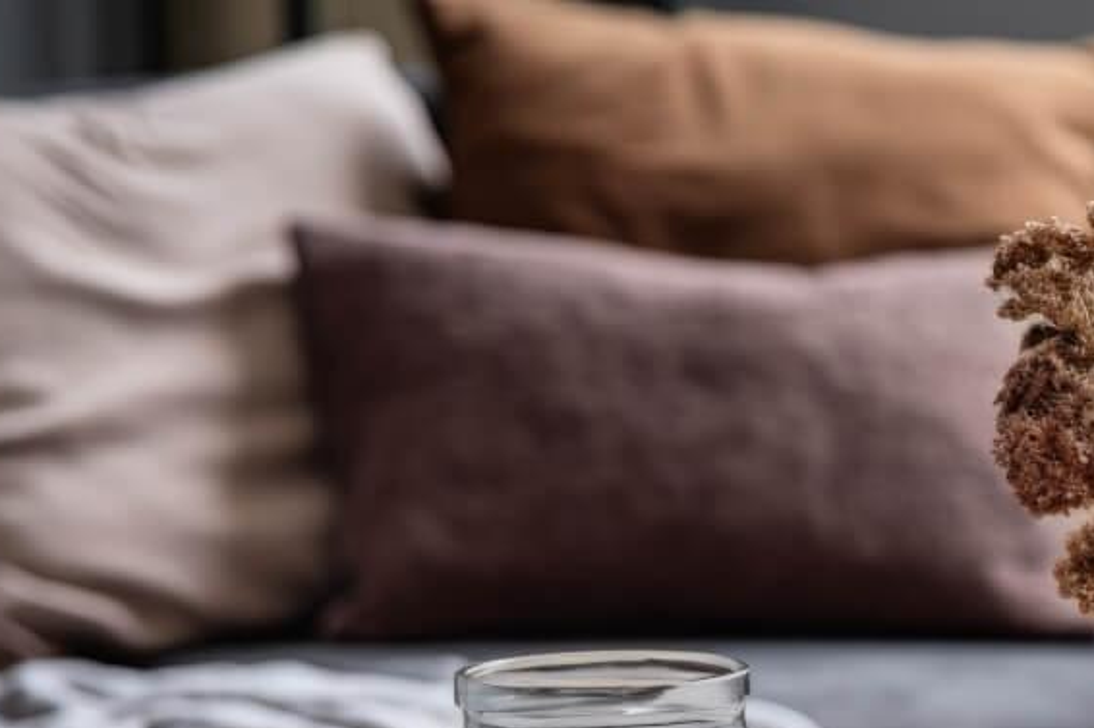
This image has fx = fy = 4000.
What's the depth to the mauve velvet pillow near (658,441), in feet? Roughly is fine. The depth of the mauve velvet pillow near (658,441) is 9 ft.
